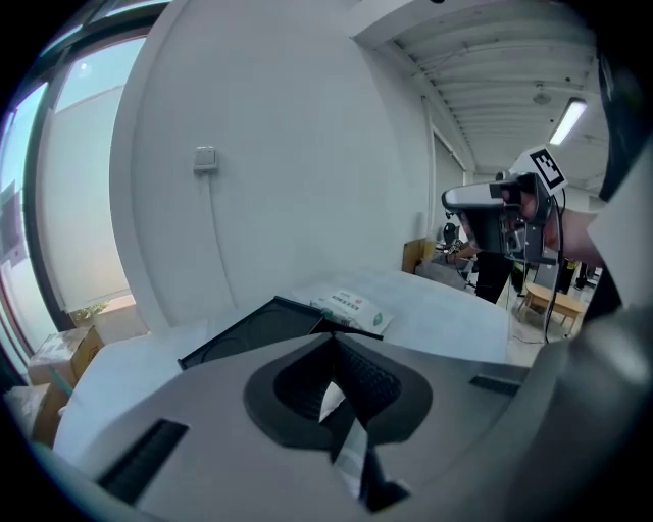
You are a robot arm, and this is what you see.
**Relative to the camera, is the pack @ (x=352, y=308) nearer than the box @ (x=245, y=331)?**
no

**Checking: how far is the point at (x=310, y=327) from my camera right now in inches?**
~11 in

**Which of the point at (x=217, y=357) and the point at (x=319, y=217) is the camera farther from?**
the point at (x=319, y=217)

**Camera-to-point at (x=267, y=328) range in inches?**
~11 in

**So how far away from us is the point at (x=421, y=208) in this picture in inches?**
~55 in

